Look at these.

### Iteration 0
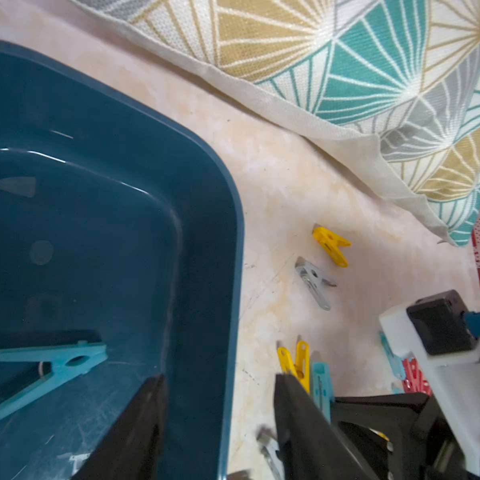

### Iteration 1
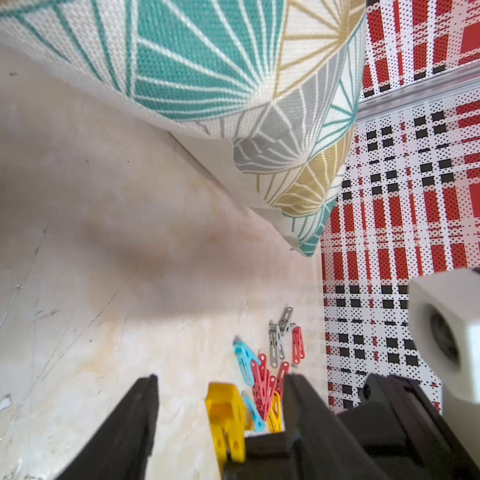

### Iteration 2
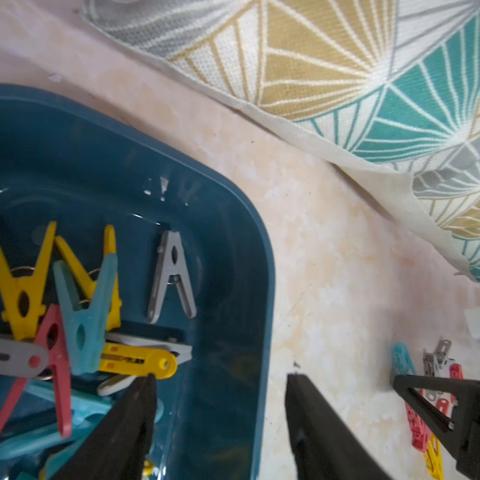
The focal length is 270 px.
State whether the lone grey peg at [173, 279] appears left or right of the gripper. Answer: Left
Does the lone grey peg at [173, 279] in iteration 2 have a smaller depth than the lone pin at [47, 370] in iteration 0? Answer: No
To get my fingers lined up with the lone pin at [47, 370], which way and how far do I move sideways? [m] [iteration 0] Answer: 0.093 m to the left
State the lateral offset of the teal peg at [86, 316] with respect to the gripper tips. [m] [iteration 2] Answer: 0.066 m to the left
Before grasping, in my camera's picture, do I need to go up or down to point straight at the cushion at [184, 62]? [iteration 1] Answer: Up
